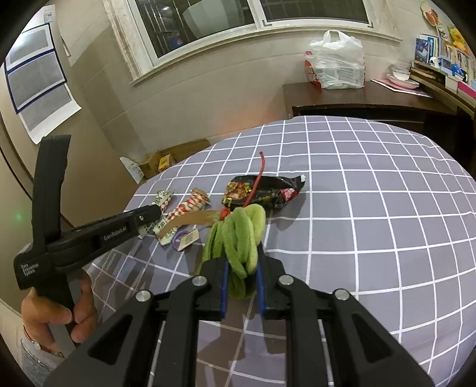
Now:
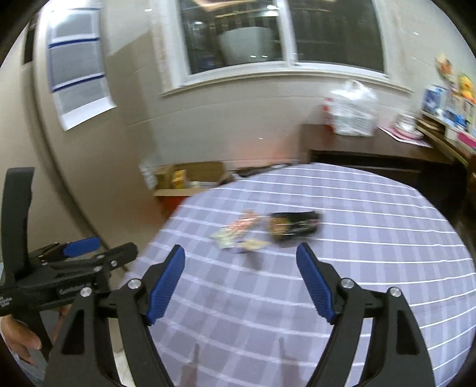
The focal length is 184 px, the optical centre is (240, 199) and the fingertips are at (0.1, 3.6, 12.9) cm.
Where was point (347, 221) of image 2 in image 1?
[339, 186]
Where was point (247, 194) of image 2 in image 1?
[206, 167]
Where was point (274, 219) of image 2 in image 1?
[229, 188]
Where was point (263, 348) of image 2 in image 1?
out of view
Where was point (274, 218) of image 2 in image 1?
[229, 188]
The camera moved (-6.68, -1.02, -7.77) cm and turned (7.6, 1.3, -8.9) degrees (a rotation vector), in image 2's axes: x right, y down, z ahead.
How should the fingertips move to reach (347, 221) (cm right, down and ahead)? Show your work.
Match in image 1: (339, 186)
Lens distortion: too large to triangulate
Estimated depth ≈ 25.1 cm
Right of the camera ≈ 16.8 cm
Down from the camera ≈ 3.6 cm
Offset = (right, down, depth) - fingertips = (16.8, 3.6, 25.1) - (0.1, 3.6, 12.9) = (16.7, 0.0, 12.2) cm
Between the fingers? no
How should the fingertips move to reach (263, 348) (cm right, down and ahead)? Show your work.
Match in image 1: out of view, so can't triangulate
Estimated depth ≈ 13.5 cm
Right of the camera ≈ 2.3 cm
Down from the camera ≈ 14.7 cm
Offset = (right, down, depth) - fingertips = (2.3, 14.7, 13.5) - (0.1, 3.6, 12.9) = (2.2, 11.1, 0.6) cm
Between the fingers? no
